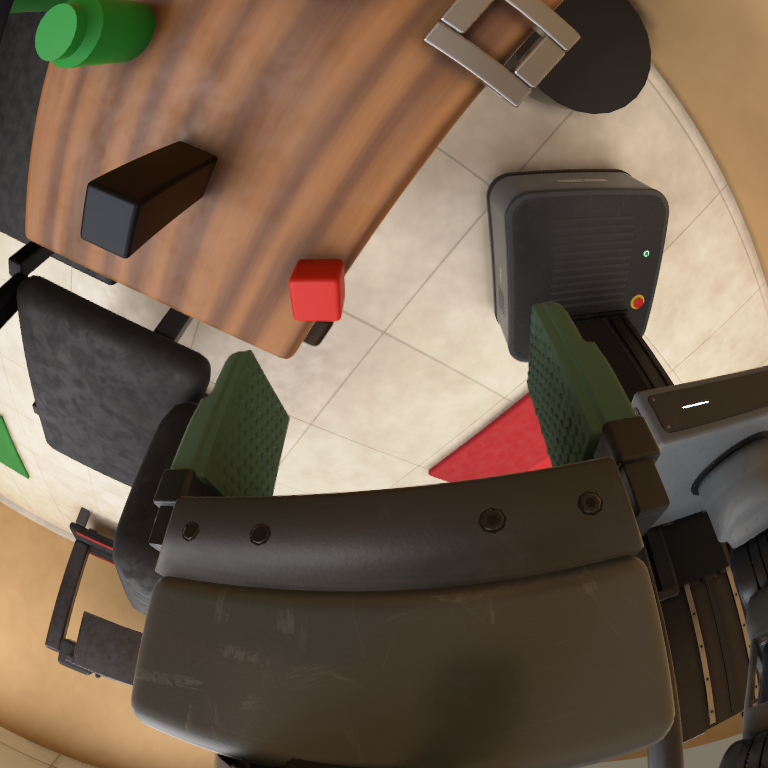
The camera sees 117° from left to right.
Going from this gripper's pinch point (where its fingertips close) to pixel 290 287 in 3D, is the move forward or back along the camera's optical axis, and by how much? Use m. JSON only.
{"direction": "forward", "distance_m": 0.176}

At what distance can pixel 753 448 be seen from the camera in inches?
12.50

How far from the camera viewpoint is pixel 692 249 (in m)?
0.969

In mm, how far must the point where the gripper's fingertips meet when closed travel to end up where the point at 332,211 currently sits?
229

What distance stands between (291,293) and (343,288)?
52 millimetres

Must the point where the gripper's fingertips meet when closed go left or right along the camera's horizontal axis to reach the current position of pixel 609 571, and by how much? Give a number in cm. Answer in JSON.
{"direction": "right", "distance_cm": 3.1}

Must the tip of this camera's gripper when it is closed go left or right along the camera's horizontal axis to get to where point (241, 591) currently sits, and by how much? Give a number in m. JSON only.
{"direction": "left", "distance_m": 0.030}

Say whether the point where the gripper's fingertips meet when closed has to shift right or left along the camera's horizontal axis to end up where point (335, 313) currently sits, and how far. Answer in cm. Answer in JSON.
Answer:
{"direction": "left", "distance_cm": 4.7}

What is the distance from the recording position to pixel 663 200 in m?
0.659

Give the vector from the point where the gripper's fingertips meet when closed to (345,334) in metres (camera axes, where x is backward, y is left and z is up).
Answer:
(-1.161, 0.138, 0.166)

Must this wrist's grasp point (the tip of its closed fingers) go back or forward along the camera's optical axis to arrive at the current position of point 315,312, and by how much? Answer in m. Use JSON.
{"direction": "forward", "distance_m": 0.194}

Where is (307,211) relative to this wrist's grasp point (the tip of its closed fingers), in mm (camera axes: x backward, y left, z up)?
(-170, 71, 146)

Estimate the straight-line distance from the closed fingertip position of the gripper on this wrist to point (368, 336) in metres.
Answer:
1.179

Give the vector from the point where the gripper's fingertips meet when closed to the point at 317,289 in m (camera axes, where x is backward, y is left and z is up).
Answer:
(-0.177, 0.060, 0.074)

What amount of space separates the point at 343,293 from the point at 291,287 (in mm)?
54

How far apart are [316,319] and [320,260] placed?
0.055m

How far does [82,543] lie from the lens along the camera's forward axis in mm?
2683

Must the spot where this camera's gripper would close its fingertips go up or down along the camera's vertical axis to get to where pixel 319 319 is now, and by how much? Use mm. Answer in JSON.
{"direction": "up", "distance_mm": 52}

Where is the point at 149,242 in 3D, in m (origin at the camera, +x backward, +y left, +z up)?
(-0.311, 0.238, 0.144)

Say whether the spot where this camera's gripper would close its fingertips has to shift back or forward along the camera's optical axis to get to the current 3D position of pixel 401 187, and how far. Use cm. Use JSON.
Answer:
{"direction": "forward", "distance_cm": 15.9}
